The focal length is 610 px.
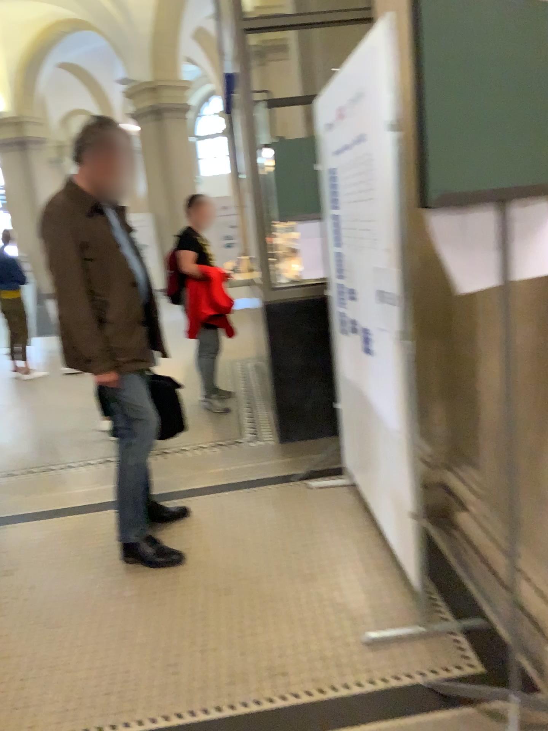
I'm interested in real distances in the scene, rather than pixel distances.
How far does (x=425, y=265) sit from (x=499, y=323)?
1.02 m

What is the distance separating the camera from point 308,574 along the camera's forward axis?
2498 mm

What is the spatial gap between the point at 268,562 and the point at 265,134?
2.29 meters

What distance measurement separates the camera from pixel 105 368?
8.73ft

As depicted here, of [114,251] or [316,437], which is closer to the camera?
[114,251]

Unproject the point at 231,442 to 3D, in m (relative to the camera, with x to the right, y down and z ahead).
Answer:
(-0.30, 0.54, 4.16)

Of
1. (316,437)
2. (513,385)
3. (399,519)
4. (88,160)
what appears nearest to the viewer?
(513,385)

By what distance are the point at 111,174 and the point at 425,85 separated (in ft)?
5.85

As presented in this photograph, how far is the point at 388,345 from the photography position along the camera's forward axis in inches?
80.6

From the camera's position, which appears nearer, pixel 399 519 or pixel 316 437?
pixel 399 519

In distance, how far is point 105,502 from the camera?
11.1ft

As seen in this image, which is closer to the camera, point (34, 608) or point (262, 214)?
point (34, 608)

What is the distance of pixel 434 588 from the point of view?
2.34 meters

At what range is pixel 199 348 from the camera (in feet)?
15.9

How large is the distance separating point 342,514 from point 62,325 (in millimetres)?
1585

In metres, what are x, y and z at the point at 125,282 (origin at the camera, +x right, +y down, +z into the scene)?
(-0.65, -0.35, 2.64)

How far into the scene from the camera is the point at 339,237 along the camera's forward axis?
262 centimetres

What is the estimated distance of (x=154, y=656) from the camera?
6.91ft

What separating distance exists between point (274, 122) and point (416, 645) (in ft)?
8.55

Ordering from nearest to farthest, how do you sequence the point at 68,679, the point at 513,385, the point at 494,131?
1. the point at 494,131
2. the point at 513,385
3. the point at 68,679

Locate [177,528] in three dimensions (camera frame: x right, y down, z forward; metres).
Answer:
(-0.48, 0.81, 2.99)

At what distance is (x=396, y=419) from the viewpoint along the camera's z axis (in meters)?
2.13

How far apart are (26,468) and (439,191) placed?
3.66m
